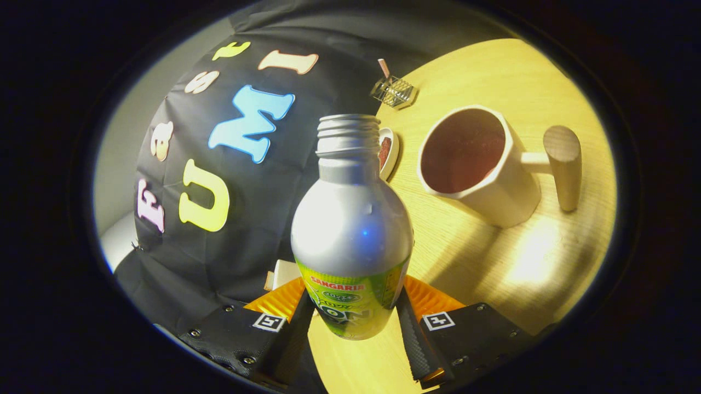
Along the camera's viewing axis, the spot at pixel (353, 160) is 7.5 centimetres out.
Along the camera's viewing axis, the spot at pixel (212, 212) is 58.8 centimetres out.
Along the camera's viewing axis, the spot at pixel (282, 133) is 60.3 centimetres out.
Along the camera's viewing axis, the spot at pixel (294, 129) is 61.1 centimetres out.
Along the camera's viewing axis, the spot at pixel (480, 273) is 16.4 centimetres out.
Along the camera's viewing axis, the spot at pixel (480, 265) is 16.9 centimetres out.
